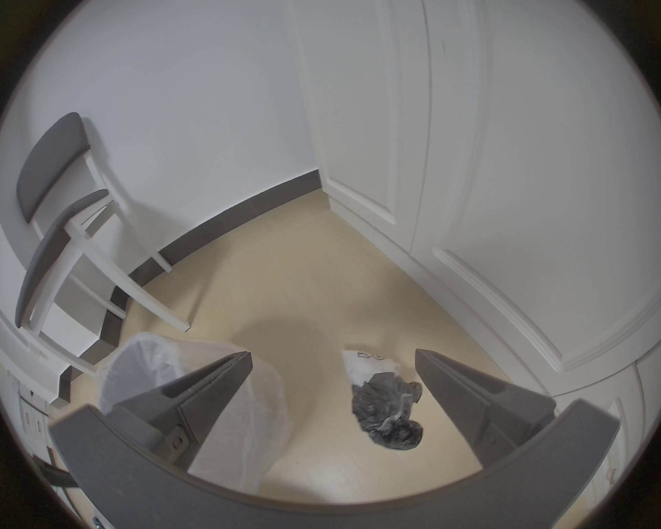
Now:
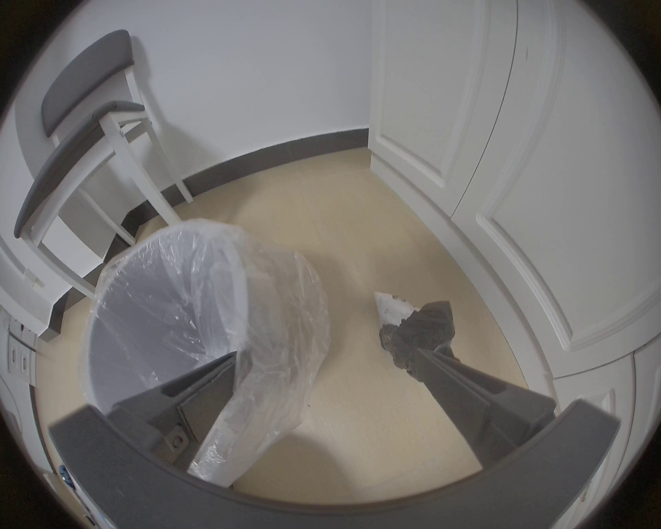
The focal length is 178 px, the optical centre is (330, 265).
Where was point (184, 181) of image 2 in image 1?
[160, 252]
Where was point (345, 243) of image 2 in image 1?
[311, 298]
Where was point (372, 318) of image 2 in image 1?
[343, 375]
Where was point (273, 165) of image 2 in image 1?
[240, 223]
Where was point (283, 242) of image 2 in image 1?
[254, 307]
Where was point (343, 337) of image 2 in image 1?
[318, 396]
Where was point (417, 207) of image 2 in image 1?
[379, 243]
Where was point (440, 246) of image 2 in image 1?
[409, 280]
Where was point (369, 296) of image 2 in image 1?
[339, 351]
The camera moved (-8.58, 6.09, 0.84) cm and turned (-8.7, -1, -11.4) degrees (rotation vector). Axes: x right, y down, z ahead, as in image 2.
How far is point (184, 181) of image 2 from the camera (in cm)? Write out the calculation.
Same point in image 1: (160, 252)
Lens distortion: too large to triangulate
Estimated depth ≈ 55.7 cm
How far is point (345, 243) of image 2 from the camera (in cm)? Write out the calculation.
Same point in image 1: (311, 298)
Lens distortion: small
Without the rotation = (311, 298) rotated by (8.7, 1, 11.4) degrees = (311, 267)
Shift in x = 311 - 345 = -34 px
Pixels from centre = 311 - 330 = -19 px
Depth = (focal length · move right - pixels from centre · move ahead) / shift = (178 · (-8.58) - (-19) · 0.84) / (-34) = (-1527.24 - (-15.96)) / (-34) = -1511.28 / (-34) = 44.4 cm
